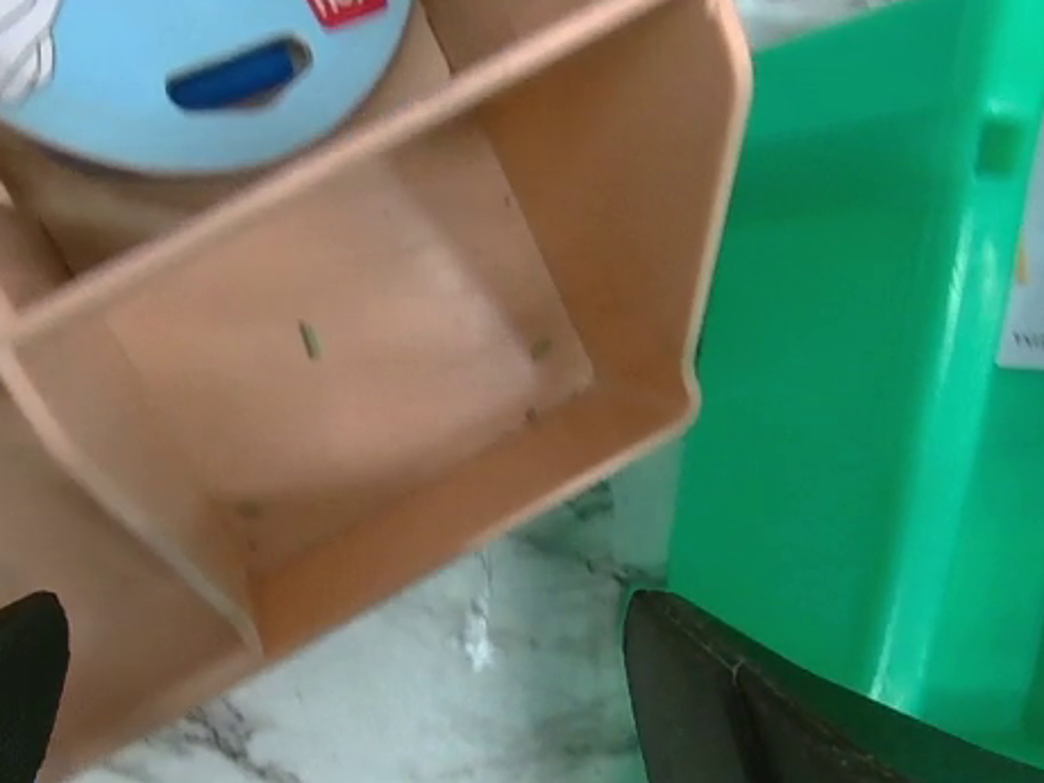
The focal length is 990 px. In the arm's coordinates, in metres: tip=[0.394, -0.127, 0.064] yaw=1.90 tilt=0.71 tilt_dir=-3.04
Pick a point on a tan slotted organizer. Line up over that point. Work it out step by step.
Tan slotted organizer: pixel (205, 434)
Going straight down, the gripper lands at: (328, 580)
Error right in the picture ≈ -0.020 m
Error up in the picture ≈ 0.023 m
Picture right, in the arm's axes = (cos(yaw), sin(yaw)) = (cos(1.90), sin(1.90)) = (-0.323, 0.946)
Picture up, in the arm's axes = (-sin(yaw), cos(yaw)) = (-0.946, -0.323)
Move = error right × picture right + error up × picture up = -0.020 × (-0.323, 0.946) + 0.023 × (-0.946, -0.323) = (-0.015, -0.026) m
New position = tip + move = (0.394, -0.127) + (-0.015, -0.026) = (0.379, -0.153) m
Length of the move = √((-0.015)² + (-0.026)²) = 0.030 m
Lined up before moving (within 0.02 m)? 0.030 ≥ 0.02, so no
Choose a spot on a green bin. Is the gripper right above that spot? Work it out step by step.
Green bin: pixel (1015, 495)
Going straight down, the gripper lands at: (328, 580)
Error right in the picture ≈ 0.164 m
Error up in the picture ≈ 0.003 m
Picture right, in the arm's axes = (cos(yaw), sin(yaw)) = (cos(1.90), sin(1.90)) = (-0.323, 0.946)
Picture up, in the arm's axes = (-sin(yaw), cos(yaw)) = (-0.946, -0.323)
Move = error right × picture right + error up × picture up = 0.164 × (-0.323, 0.946) + 0.003 × (-0.946, -0.323) = (-0.056, 0.154) m
New position = tip + move = (0.394, -0.127) + (-0.056, 0.154) = (0.338, 0.027) m
Length of the move = √((-0.056)² + 0.154²) = 0.164 m
Lined up (within 0.02 m)? 0.164 ≥ 0.02, so no
